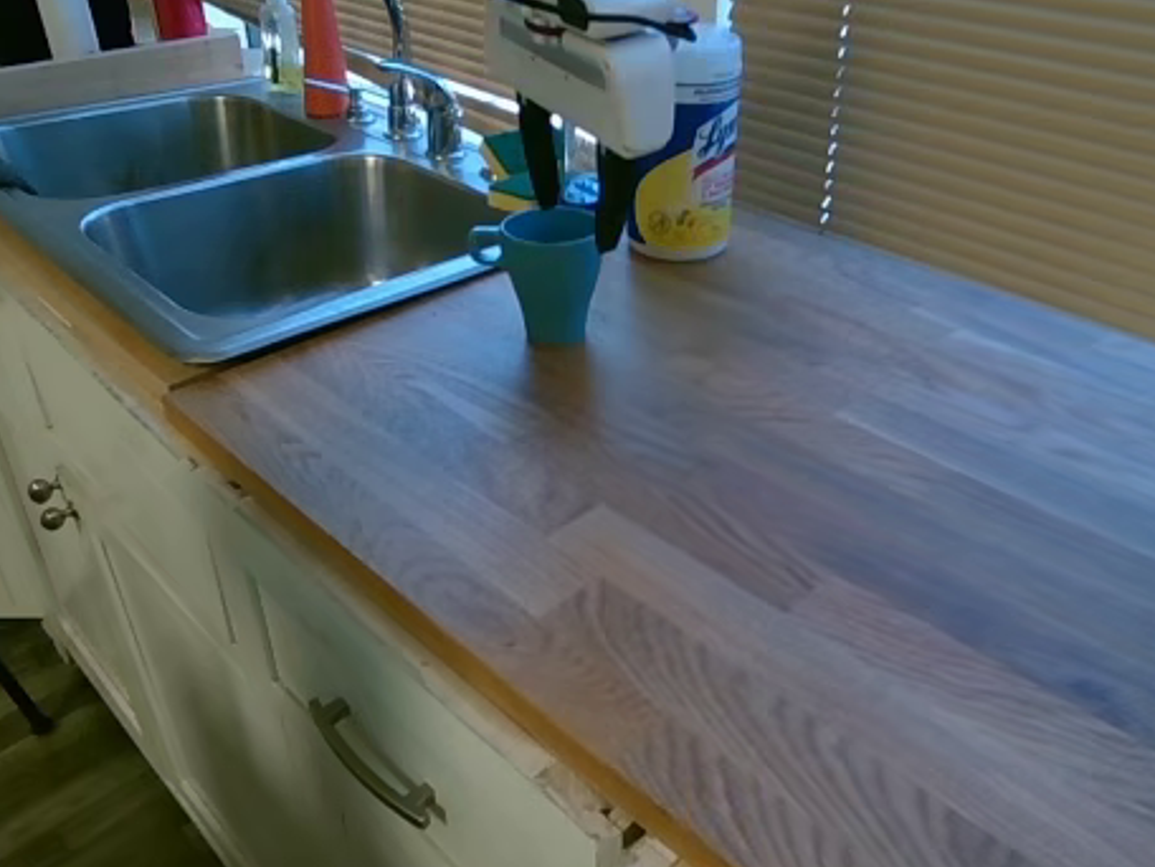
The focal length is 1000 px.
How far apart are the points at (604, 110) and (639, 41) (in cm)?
5.3
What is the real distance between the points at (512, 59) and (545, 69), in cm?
4.9
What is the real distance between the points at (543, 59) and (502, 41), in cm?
6.0
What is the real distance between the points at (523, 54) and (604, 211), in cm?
13.0
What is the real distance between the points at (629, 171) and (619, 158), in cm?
2.0
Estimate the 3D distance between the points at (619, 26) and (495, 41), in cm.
18.1
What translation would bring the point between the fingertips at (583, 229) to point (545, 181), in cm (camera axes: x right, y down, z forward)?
-3.0, -3.9, 0.6
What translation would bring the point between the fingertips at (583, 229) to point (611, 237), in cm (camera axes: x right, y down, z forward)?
2.2, 1.4, -4.6
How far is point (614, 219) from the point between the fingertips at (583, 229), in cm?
6.2
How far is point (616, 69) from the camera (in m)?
0.62
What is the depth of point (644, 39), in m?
0.63
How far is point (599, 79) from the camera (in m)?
0.66
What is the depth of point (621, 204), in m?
0.72
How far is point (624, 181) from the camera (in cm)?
71.1
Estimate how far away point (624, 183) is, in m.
0.71
